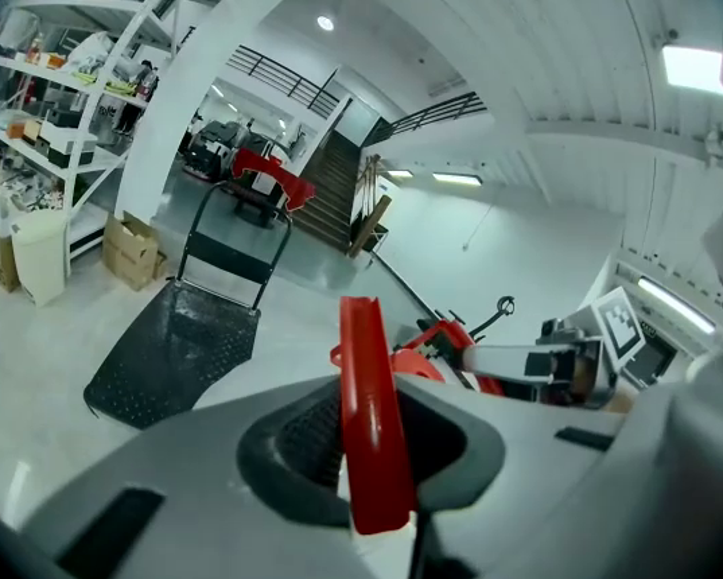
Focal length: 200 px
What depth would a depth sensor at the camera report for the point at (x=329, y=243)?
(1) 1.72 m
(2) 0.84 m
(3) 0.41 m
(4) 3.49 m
(4)
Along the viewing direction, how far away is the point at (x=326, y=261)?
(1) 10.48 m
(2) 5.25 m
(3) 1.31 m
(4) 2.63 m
(4)
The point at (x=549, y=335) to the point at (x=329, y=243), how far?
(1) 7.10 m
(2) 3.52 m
(2)
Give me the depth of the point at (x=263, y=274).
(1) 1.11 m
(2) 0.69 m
(1)
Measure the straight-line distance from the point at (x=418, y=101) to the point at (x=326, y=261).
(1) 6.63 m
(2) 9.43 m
(1)
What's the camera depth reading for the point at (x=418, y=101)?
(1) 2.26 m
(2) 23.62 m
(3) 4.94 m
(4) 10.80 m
(3)
